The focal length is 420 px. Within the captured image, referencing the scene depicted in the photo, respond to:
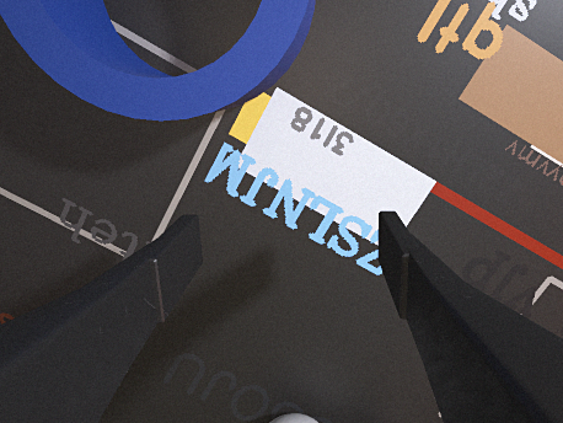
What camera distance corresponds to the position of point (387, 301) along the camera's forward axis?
209mm

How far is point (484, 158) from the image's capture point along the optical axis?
185 millimetres

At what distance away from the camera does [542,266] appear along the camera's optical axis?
0.197 meters

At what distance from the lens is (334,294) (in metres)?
0.211

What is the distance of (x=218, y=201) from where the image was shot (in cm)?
20.2

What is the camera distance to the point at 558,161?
0.183 m

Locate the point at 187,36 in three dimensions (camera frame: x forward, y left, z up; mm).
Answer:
(182, 40, 75)

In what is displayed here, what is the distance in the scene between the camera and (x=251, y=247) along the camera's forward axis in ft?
0.680

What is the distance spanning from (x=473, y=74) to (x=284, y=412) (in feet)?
0.647

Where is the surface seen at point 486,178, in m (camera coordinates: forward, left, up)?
(0.188, -0.095, 0.015)

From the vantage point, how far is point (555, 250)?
19.4cm

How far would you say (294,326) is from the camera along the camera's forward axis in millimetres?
218

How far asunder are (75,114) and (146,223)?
0.189ft

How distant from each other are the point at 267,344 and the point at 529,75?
0.586ft

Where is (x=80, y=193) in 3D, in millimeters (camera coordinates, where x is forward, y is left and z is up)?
(206, 95, 8)
